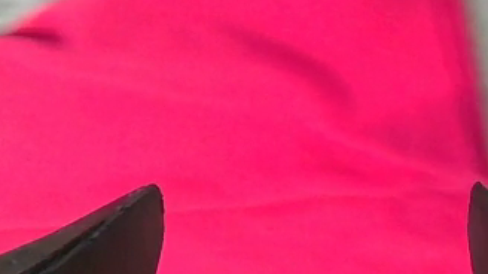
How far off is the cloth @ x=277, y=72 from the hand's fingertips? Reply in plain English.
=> roughly 10.6cm
